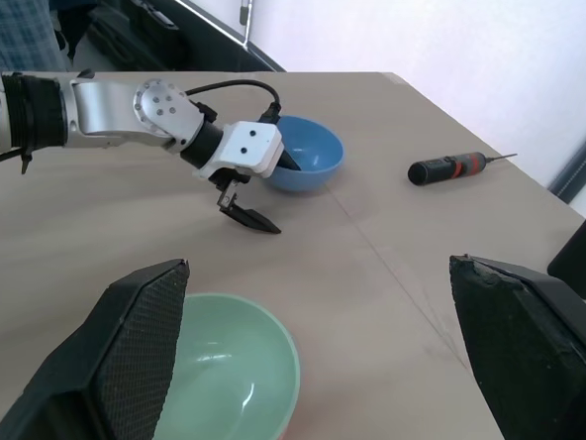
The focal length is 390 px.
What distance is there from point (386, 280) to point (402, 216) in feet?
0.41

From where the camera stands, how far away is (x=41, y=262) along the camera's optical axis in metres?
0.35

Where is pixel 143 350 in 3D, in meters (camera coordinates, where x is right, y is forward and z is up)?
(-0.028, 0.070, -0.024)

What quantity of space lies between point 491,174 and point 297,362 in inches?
21.40

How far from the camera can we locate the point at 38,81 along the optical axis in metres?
0.30

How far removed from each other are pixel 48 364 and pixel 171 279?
3.2 cm

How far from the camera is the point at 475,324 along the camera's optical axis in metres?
0.09

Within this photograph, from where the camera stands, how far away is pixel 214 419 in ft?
0.93

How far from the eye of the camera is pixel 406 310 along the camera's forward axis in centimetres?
40.6

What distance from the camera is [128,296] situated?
0.233ft

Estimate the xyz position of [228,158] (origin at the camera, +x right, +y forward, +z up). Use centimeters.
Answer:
(-6.2, 36.9, 5.9)

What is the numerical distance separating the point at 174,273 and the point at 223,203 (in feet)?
1.03

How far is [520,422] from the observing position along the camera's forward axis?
0.07m

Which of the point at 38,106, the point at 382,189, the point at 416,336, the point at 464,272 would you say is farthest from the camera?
the point at 382,189

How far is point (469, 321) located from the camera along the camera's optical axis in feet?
0.30

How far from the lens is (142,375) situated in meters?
0.07

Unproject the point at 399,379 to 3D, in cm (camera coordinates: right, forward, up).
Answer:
(9.5, 34.4, -14.2)

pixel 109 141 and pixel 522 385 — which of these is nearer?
pixel 522 385

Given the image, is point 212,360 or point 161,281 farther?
point 212,360

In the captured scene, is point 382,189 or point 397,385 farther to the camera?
point 382,189

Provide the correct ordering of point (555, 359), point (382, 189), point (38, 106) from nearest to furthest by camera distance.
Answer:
point (555, 359)
point (38, 106)
point (382, 189)

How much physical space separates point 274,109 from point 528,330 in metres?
0.39

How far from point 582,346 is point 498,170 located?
69.7 centimetres
